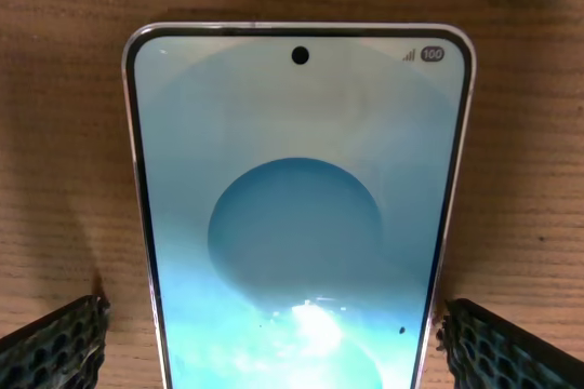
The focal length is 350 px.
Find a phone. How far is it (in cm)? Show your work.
Location: (297, 118)
Endpoints: (141, 205), (449, 205)
Apparent size = 449 - 141 = 308 px
True size ≈ 7.0 cm
Depth = focal length × true size / apparent size = 350 × 7.0 / 308 = 8.0 cm
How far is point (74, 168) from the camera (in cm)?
8.1
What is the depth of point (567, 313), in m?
0.099
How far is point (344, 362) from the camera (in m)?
0.093
